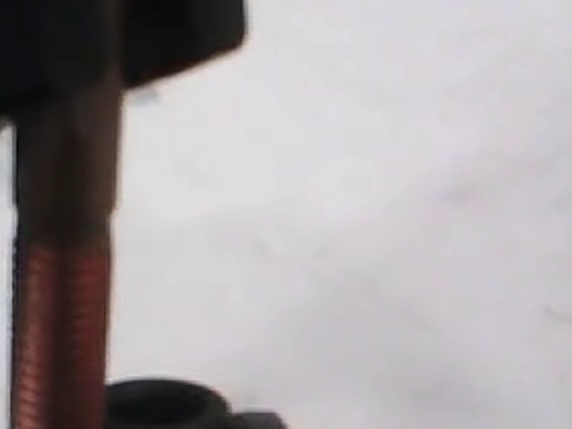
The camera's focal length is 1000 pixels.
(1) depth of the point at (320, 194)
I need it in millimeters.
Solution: 362
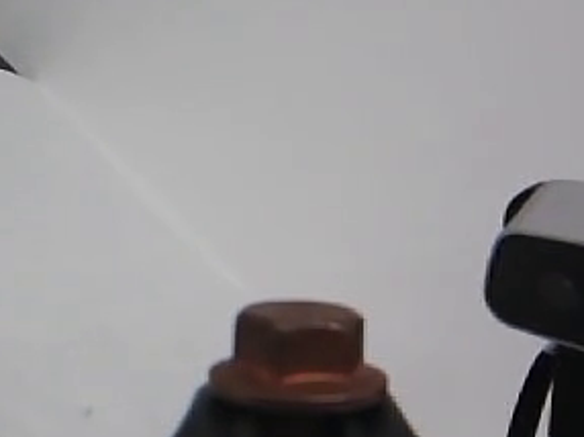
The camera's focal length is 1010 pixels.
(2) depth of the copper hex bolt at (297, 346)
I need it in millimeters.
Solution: 108
